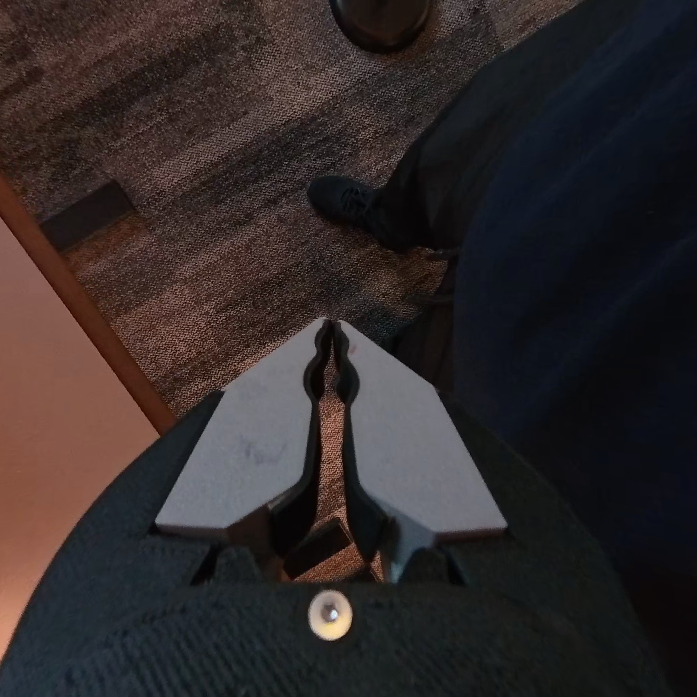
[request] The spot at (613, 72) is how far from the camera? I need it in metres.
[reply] 0.156
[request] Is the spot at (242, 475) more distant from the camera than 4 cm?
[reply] yep
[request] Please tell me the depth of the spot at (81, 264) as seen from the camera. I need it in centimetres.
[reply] 88.4
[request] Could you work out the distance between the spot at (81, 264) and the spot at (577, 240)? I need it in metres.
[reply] 1.060
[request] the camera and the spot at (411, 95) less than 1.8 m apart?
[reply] yep
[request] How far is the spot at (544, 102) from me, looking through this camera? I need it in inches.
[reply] 8.7
